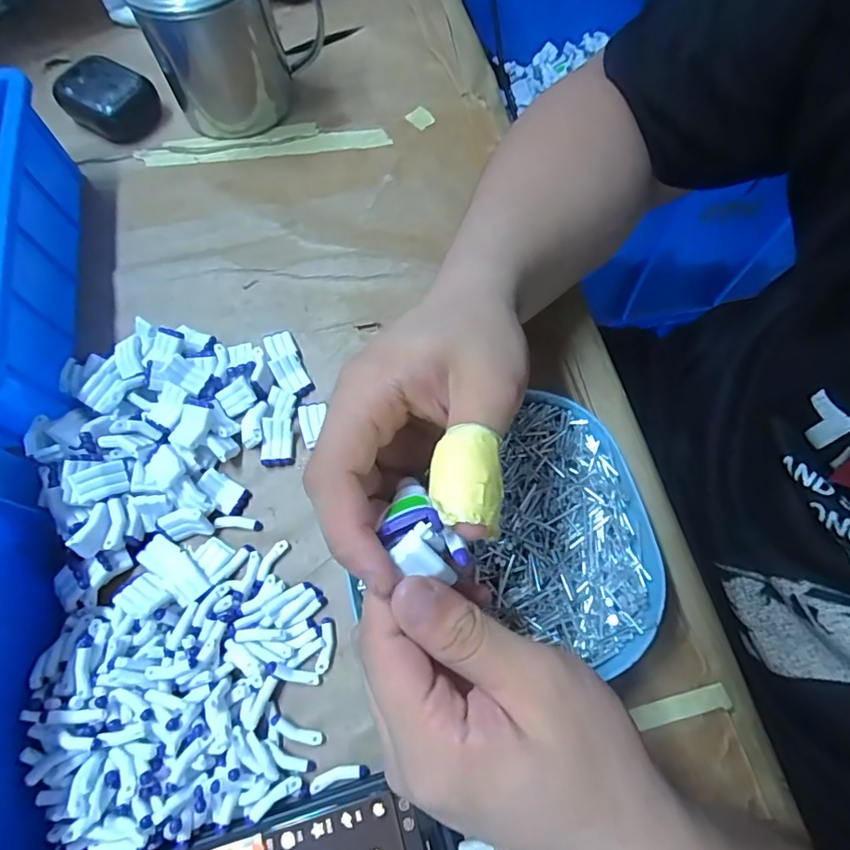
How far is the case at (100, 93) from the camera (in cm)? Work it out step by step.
Opposite edges: (60, 74), (156, 127)
Actual span ~ 8.4 cm
Span in pixels = sqrt((156 - 60)**2 + (127 - 74)**2) = 110 px
Focal length ~ 530 px
Distance = focal length * actual span / span in pixels = 530 * 8.4 / 110 = 40.5 cm
